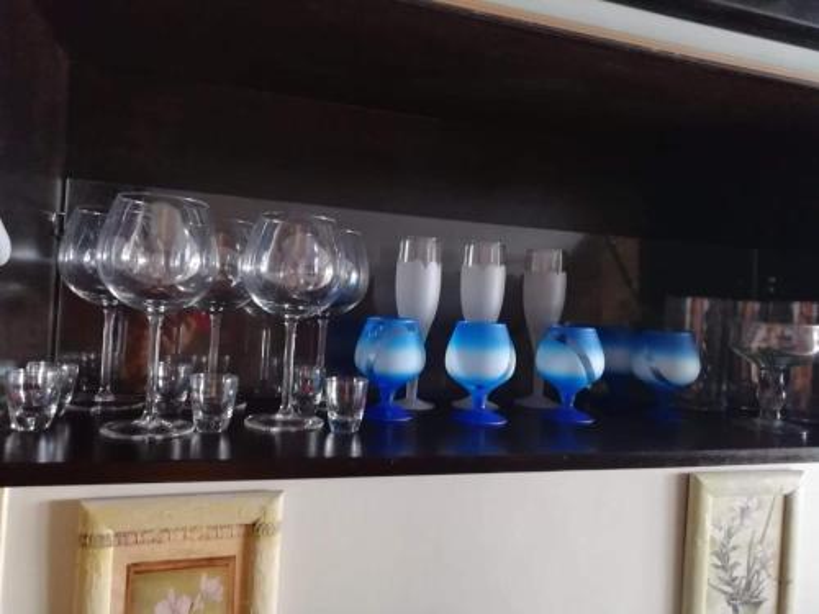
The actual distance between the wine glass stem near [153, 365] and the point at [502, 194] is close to 49.9 centimeters.
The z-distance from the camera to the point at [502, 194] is 124.5 centimeters.
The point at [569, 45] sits 94.3 centimeters from the camera.
